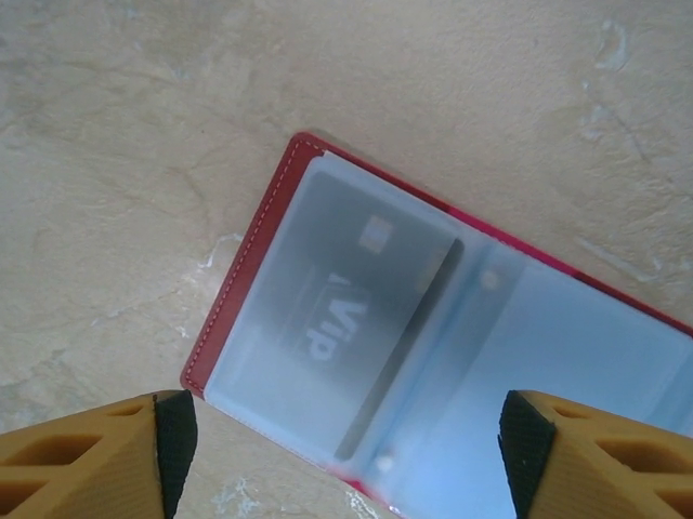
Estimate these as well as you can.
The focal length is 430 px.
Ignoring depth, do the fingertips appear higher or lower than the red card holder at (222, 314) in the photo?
lower
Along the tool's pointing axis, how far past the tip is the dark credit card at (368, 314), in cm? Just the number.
5
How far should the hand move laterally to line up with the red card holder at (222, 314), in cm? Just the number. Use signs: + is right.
-5
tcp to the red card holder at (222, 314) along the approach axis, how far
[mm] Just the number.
63
